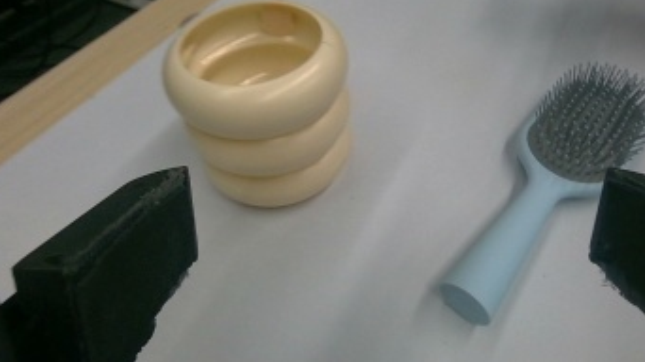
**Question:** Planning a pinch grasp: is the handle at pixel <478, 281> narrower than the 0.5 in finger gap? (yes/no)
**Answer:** No

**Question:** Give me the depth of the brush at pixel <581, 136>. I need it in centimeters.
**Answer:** The brush at pixel <581, 136> sits about 26.4 cm away.

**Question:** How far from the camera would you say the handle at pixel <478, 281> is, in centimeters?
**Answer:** Close to 20.9 cm.

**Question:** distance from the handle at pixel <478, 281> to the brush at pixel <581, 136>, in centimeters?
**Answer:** The distance is about 12.6 cm.

